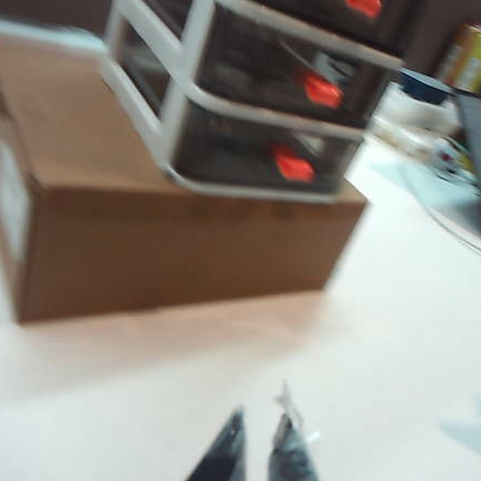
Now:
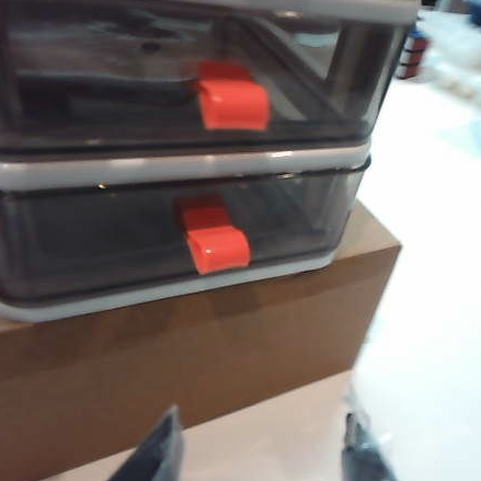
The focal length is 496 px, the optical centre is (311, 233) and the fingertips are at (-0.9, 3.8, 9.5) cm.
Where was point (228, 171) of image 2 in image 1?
[304, 128]
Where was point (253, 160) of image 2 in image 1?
[316, 125]
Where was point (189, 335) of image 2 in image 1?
[257, 227]
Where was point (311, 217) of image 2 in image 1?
[331, 167]
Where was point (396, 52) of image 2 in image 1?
[386, 83]
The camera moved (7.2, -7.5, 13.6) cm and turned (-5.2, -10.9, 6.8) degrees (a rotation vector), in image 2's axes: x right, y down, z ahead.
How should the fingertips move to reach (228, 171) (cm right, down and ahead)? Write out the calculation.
Same point in image 1: (304, 128)
Lens distortion: small
Without the rotation = (304, 128) rotated by (5.2, 10.9, -6.8) degrees = (384, 74)
Parallax in x = 384 − 228 = 156 px
Pixels from centre = 384 − 311 = 73 px
Depth = (focal length × move right − pixels from centre × move ahead) ÷ parallax = (496 × 7.2 − 73 × 13.6) ÷ 156 = (3571.2 − 992.8) ÷ 156 = 2578.4 ÷ 156 = 16.5 cm
Right of the camera = (x − centre x) × depth ÷ focal length = (228 − 311) × 16.5 ÷ 496 = -2.8 cm
Down from the camera = (y − centre y) × depth ÷ focal length = (171 − 233) × 16.5 ÷ 496 = -2.1 cm
Offset = (right, down, depth) − fingertips = (-2.8, -2.1, 16.5) − (-0.9, 3.8, 9.5) = (-1.9, -5.9, 7.0) cm
Would the fingertips close on that exact spot? no
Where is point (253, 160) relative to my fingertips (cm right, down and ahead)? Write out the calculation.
Same point in image 1: (316, 125)
Lens distortion: small
Without the rotation = (316, 125) rotated by (5.2, 10.9, -6.8) degrees = (397, 69)
Parallax in x = 397 − 253 = 144 px
Pixels from centre = 397 − 311 = 86 px
Depth = (focal length × move right − pixels from centre × move ahead) ÷ parallax = (496 × 7.2 − 86 × 13.6) ÷ 144 = (3571.2 − 1169.6) ÷ 144 = 2401.6 ÷ 144 = 16.7 cm
Right of the camera = (x − centre x) × depth ÷ focal length = (253 − 311) × 16.7 ÷ 496 = -2.0 cm
Down from the camera = (y − centre y) × depth ÷ focal length = (160 − 233) × 16.7 ÷ 496 = -2.5 cm
Offset = (right, down, depth) − fingertips = (-2.0, -2.5, 16.7) − (-0.9, 3.8, 9.5) = (-1.1, -6.3, 7.2) cm
Would the fingertips close on that exact spot? no
